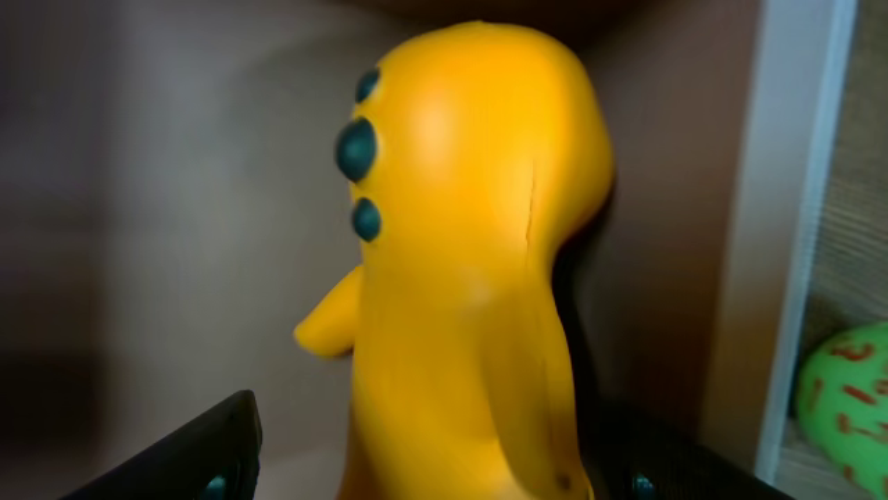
To point directly at the toy at x=473, y=147, which way does the arm need to shift in the wrist camera view, upward or downward? Answer in JSON.
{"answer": "up"}
How far forward until the jaws are level with the toy at x=473, y=147, in metres? Answer in JSON.
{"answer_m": 0.011}
